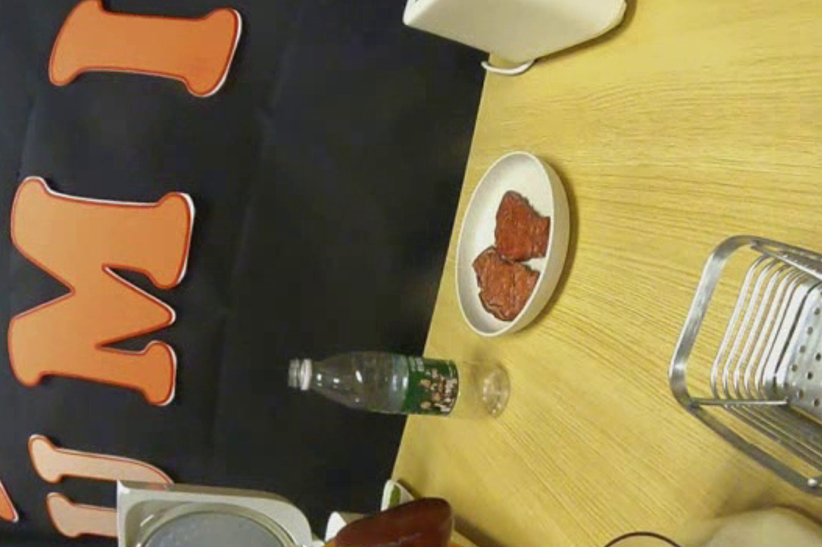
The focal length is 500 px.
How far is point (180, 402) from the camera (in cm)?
76.4
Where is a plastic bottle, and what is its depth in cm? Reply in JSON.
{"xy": [379, 382], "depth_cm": 45.5}
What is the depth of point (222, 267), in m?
0.71
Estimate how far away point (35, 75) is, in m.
0.55
